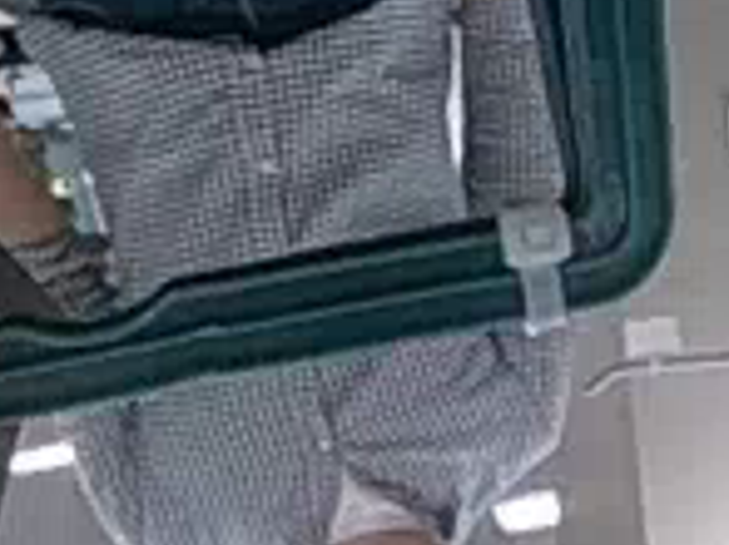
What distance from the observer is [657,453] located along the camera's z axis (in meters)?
2.175

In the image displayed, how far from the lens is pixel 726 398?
216.1cm

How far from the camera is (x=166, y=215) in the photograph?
0.924 metres

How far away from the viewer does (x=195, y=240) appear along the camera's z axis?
91.9 cm

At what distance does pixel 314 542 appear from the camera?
3.062 feet

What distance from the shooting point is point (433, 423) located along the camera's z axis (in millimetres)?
913

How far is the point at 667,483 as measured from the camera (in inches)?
86.42

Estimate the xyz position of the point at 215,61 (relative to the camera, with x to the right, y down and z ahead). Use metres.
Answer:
(-0.117, -0.169, 0.920)

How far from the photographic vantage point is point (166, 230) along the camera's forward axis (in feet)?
3.034

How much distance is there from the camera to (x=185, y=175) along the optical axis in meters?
0.921
